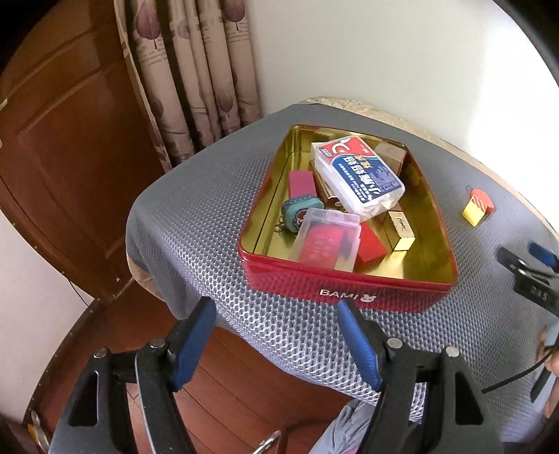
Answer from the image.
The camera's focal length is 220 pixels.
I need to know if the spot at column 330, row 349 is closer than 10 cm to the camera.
no
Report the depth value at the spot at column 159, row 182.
Somewhere near 33.0 cm.
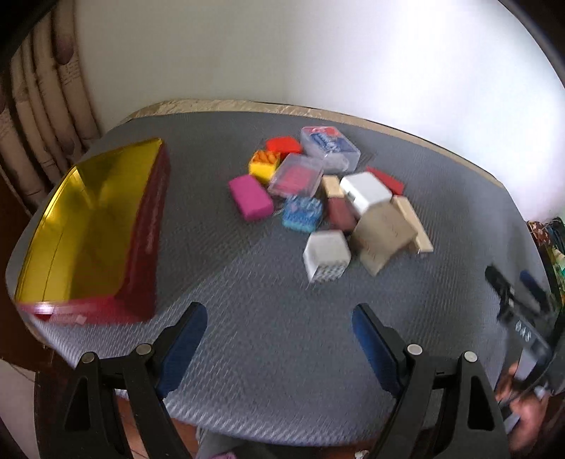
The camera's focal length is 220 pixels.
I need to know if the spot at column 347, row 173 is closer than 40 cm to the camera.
yes
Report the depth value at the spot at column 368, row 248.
Somewhere near 18.7 cm.
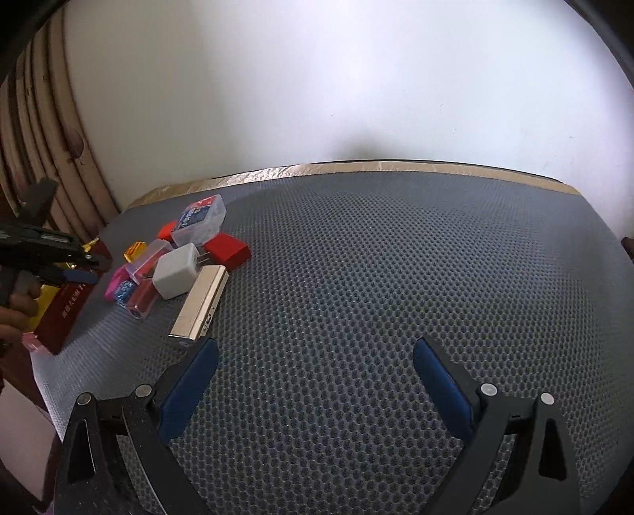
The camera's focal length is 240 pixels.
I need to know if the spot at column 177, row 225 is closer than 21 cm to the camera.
no
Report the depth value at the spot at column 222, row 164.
Somewhere near 52.8 cm.
